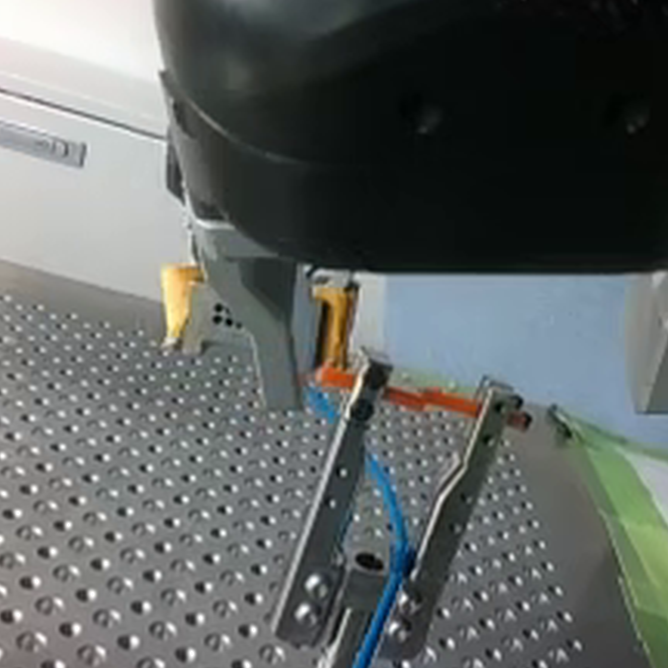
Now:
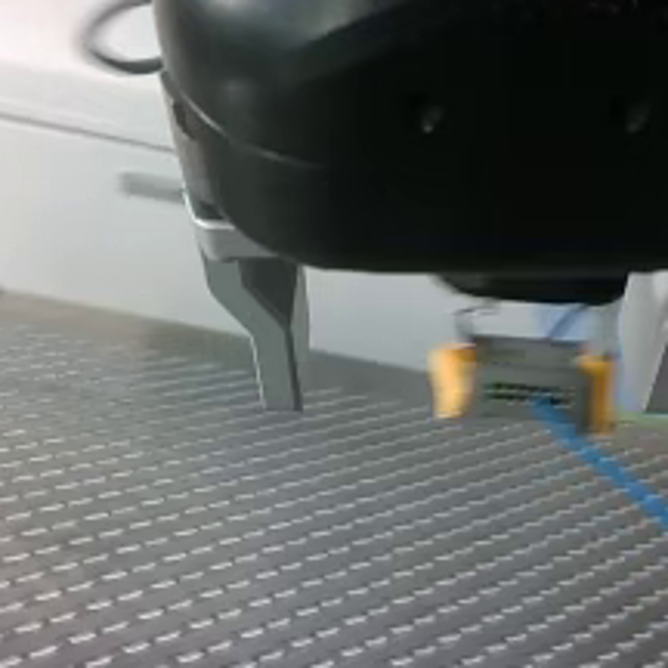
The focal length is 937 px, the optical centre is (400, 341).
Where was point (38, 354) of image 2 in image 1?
out of view
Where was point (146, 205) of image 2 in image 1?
[7, 153]
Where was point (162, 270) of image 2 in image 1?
[19, 222]
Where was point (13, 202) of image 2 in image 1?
out of view
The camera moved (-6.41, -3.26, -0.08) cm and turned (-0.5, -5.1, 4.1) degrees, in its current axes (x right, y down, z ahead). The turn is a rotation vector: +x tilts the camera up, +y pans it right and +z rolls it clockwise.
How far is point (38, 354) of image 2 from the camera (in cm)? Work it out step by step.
Same point in image 1: out of view, so can't triangulate
Estimated depth: about 57.0 cm
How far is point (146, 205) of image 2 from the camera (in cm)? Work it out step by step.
Same point in image 1: (7, 153)
Lens distortion: small
Corrected for the turn = (7, 153) rotated by (0.5, 5.1, -4.1) degrees = (89, 176)
Shift in x = 89 - 146 = -57 px
Pixels from centre = 89 - 400 = -311 px
Depth = (focal length * move right - pixels from centre * move ahead) / shift = (937 * (-6.41) - (-311) * (-0.08)) / (-57) = (-6006.17 - 24.88) / (-57) = -6031.05 / (-57) = 105.8 cm
